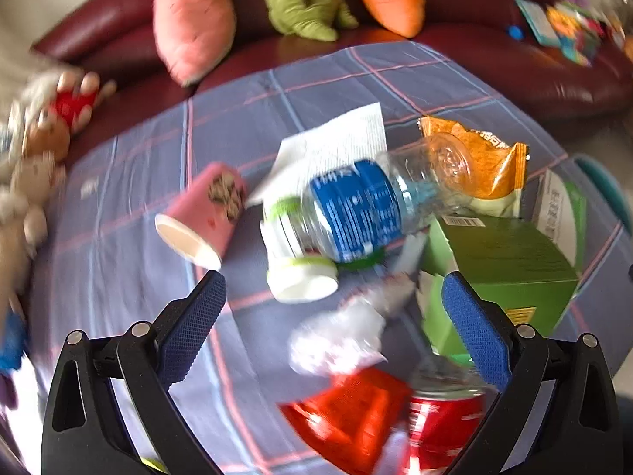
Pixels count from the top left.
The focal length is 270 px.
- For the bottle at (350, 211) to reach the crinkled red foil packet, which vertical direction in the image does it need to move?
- down
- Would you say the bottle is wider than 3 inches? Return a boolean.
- false
